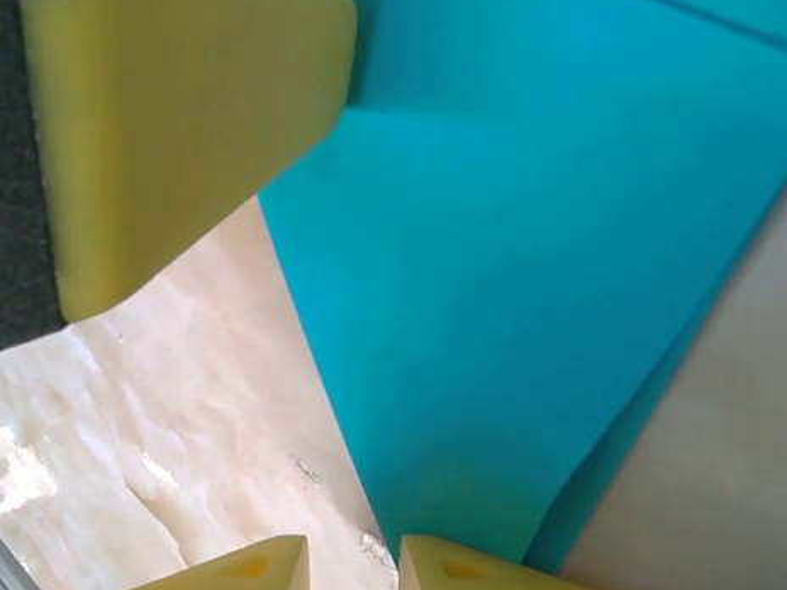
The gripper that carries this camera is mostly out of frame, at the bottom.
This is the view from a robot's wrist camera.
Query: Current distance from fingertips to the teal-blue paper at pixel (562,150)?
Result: Roughly 6.2 centimetres
